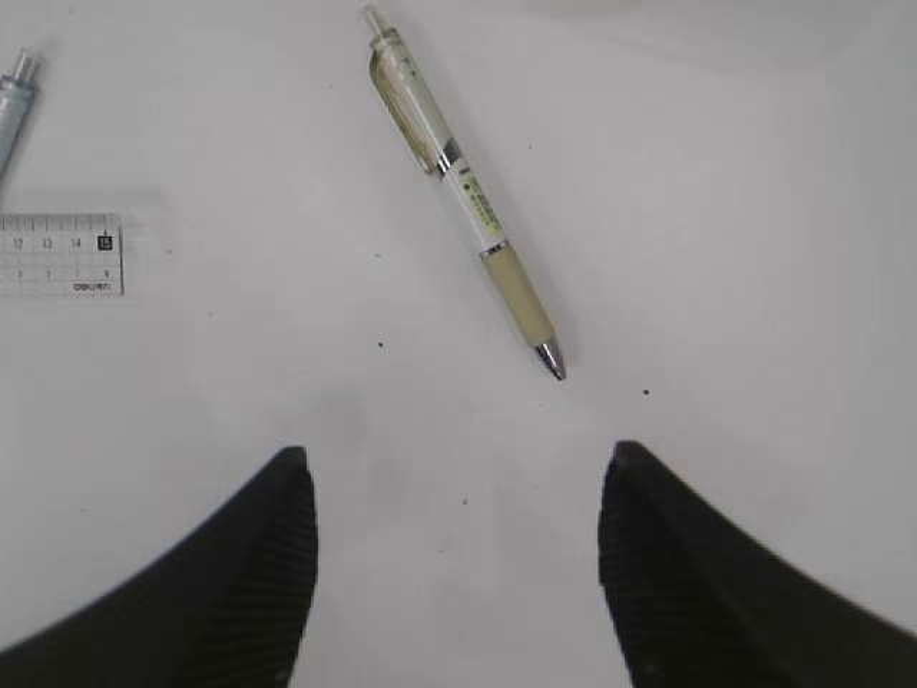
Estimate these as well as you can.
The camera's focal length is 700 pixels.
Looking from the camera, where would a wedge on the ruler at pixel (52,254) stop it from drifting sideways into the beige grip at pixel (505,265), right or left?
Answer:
right
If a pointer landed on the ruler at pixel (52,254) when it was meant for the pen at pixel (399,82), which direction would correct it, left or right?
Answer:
right
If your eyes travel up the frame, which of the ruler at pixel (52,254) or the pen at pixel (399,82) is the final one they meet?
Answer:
the pen
